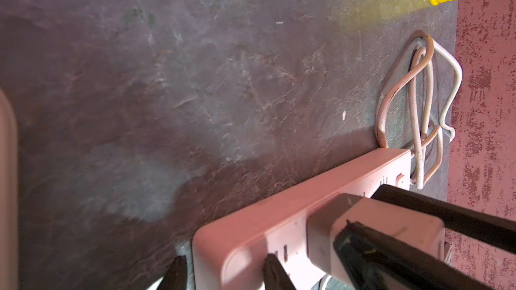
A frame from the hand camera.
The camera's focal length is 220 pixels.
**Question:** Say whether the arm needs to shift left or right to align with the matte pink power strip.
**Answer:** Looks like right.

**Question:** Along the approach vector, what's the offset from the TCP to the matte pink power strip (cm)?
**Answer:** Estimated 0.9 cm.

**Question:** From the wrist camera's point of view, how high or low is the matte pink power strip relative to the gripper's aim (cm)?
**Answer:** Move 1.1 cm up.

